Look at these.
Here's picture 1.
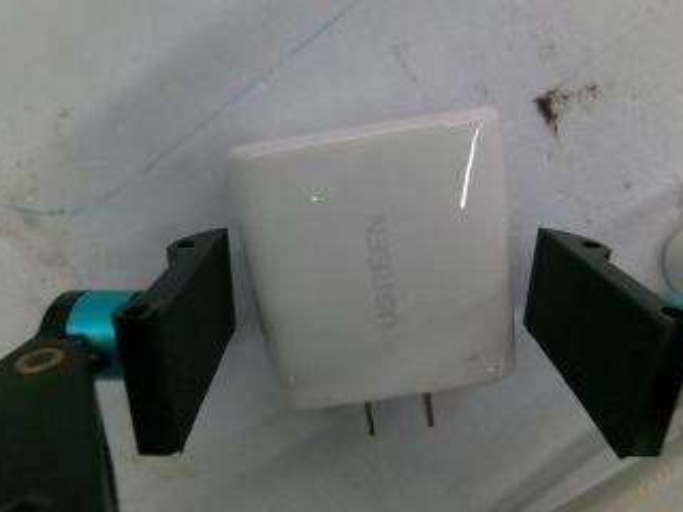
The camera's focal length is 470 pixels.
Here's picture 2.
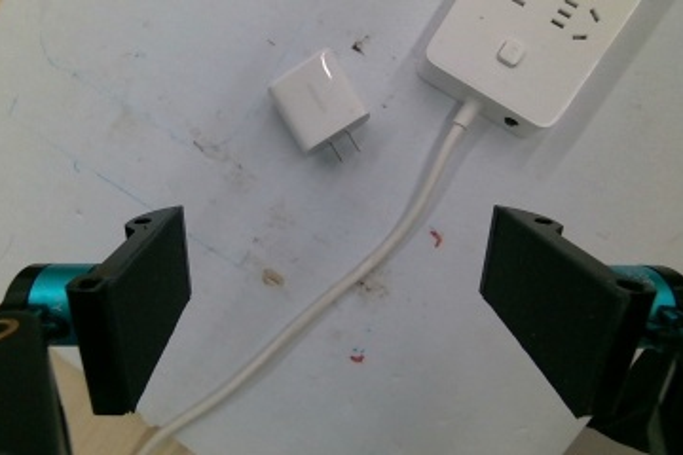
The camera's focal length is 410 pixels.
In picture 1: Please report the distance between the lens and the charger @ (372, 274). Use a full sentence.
The charger @ (372, 274) is at a depth of 7.8 cm.
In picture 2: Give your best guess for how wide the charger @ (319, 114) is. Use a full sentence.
The breadth of the charger @ (319, 114) is about 4.4 cm.
